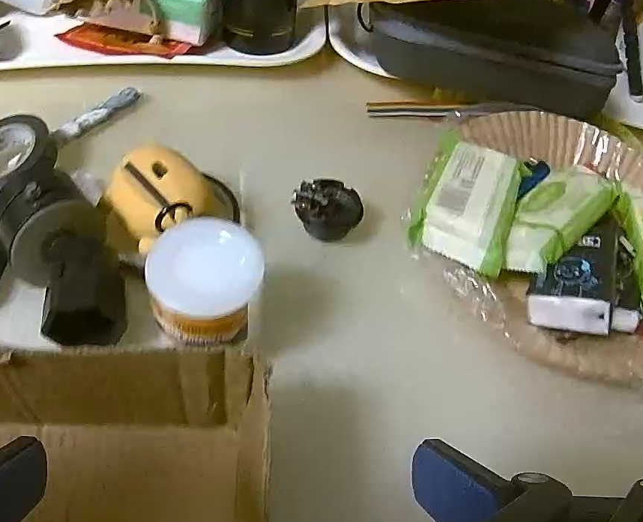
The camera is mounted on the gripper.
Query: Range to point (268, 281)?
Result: ~31.6 cm
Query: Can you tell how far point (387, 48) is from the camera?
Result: ~39.8 cm
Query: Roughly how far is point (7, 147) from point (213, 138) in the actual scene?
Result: ~15.1 cm
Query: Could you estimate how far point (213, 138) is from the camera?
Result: ~38.7 cm
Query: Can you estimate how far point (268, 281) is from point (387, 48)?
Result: ~20.6 cm
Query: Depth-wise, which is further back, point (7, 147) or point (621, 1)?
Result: point (621, 1)
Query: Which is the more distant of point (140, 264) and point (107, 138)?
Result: point (107, 138)
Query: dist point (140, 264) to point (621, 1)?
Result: ~52.4 cm
